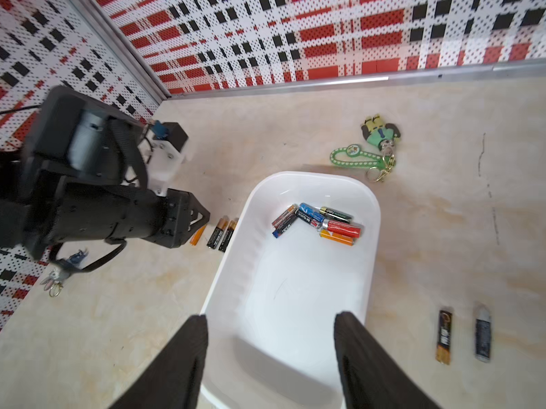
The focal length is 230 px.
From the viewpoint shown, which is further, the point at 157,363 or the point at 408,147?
the point at 408,147

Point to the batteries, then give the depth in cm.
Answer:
[313,222], 32.6 cm

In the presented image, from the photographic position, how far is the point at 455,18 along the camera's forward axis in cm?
35.9

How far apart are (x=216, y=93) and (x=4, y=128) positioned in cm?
47.2

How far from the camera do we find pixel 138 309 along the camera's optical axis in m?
0.37

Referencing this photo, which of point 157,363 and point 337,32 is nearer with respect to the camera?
point 157,363

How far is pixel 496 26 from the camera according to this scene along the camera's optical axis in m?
0.35

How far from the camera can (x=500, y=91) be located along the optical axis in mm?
341

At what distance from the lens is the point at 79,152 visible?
0.622 feet

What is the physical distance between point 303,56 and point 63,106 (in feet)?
1.48

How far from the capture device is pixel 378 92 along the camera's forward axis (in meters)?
0.42

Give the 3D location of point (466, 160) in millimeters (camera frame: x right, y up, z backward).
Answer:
(255, 55, -308)

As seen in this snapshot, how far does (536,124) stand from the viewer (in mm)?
300

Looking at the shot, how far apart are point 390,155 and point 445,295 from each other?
0.18 meters

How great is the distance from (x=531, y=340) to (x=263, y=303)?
0.26 meters

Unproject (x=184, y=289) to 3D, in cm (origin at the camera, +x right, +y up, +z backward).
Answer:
(-14.0, -12.5, -35.9)

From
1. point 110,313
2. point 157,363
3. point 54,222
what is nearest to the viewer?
point 157,363

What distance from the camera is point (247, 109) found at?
1.774 ft
